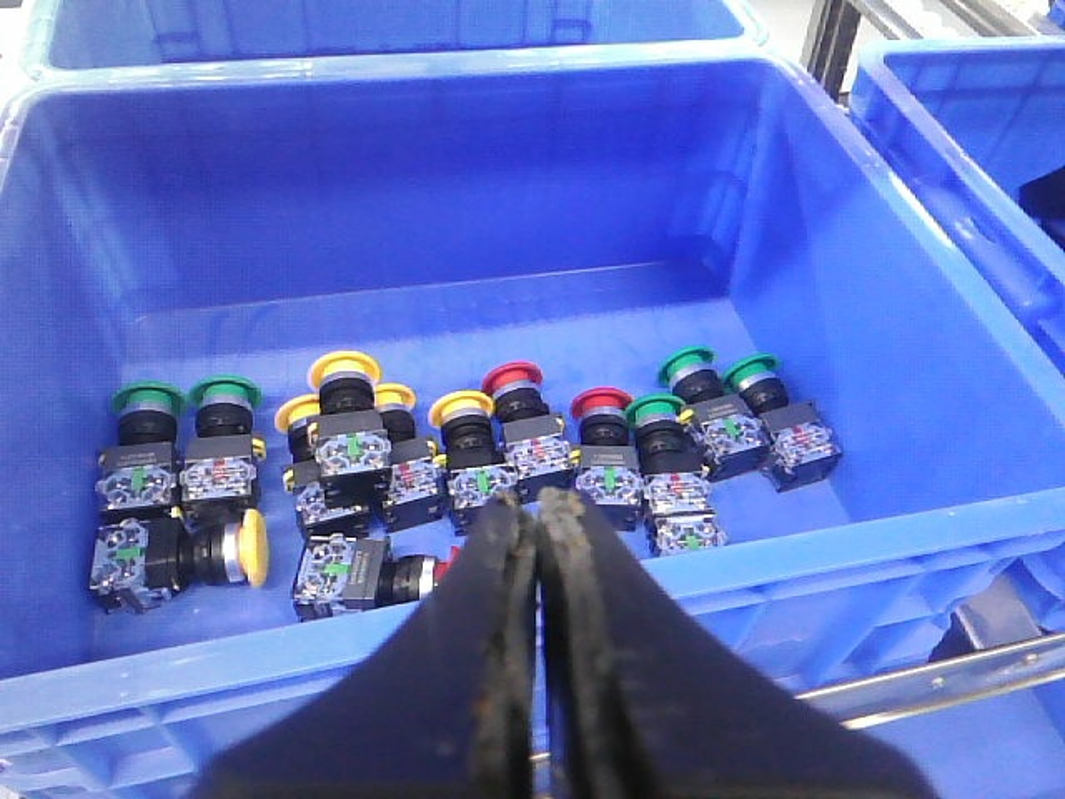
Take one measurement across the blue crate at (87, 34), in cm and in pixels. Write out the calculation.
Real size: about 41.3 cm
Edge pixels: (42, 34), (764, 34)
Size in the image = 764 - 42 = 722 px
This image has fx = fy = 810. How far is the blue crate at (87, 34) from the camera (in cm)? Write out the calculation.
Depth = focal length * real size / size in the image = 810 * 41.3 / 722 = 46.3 cm
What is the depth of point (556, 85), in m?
0.464
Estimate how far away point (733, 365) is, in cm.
49.4
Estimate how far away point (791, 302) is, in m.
0.495
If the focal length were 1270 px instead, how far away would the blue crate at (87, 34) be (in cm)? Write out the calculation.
Depth = focal length * real size / size in the image = 1270 * 41.3 / 722 = 72.6 cm
